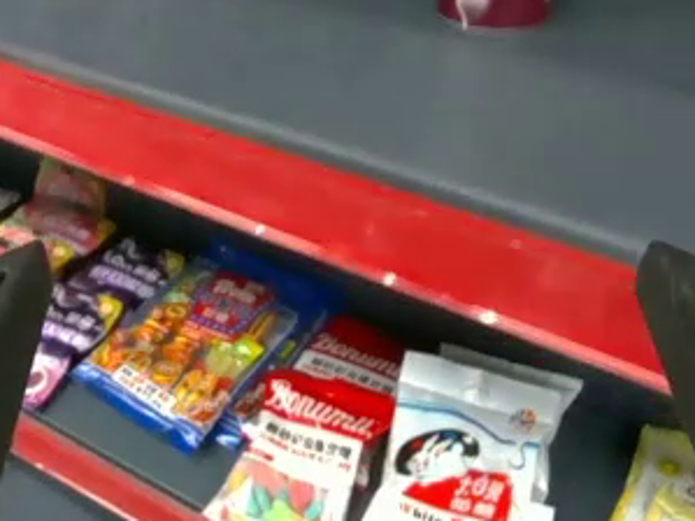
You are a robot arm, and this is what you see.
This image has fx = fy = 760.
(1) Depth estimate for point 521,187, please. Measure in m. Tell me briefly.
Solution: The depth of point 521,187 is 0.313 m.
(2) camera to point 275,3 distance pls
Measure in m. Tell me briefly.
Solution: From the lens, point 275,3 is about 0.457 m away.
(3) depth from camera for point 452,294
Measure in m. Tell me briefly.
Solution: In camera coordinates, point 452,294 has a depth of 0.309 m.
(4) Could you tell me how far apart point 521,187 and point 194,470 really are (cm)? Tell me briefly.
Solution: Measured in 3D, the distance from point 521,187 to point 194,470 is 46.4 cm.
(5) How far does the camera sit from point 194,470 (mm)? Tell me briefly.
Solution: The distance between the lens and point 194,470 is 666 mm.
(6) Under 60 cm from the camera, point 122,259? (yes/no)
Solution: No
